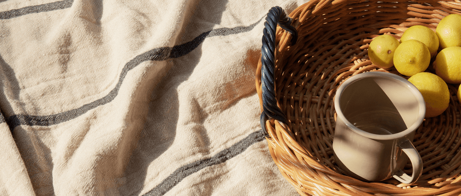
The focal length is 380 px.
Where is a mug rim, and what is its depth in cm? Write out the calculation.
Location: (381, 76)
Edges: (335, 96), (424, 114)
Apparent span = sqrt((424 - 335)^2 + (114 - 96)^2) = 91 px
Physical span ≈ 8.2 cm
Depth = focal length * physical span / apparent span = 380 * 8.2 / 91 = 34.2 cm
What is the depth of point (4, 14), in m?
0.542
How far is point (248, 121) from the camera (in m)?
0.458
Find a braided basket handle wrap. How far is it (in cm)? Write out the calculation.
Location: (270, 64)
Edges: (266, 136), (277, 6)
Apparent span = sqrt((277 - 266)^2 + (136 - 6)^2) = 130 px
Physical span ≈ 12.6 cm
Depth = focal length * physical span / apparent span = 380 * 12.6 / 130 = 36.8 cm
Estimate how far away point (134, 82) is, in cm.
46.0
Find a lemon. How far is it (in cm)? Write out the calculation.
Location: (432, 92)
Edges: (421, 72), (443, 112)
Apparent span = sqrt((443 - 421)^2 + (112 - 72)^2) = 46 px
Physical span ≈ 4.7 cm
Depth = focal length * physical span / apparent span = 380 * 4.7 / 46 = 38.8 cm
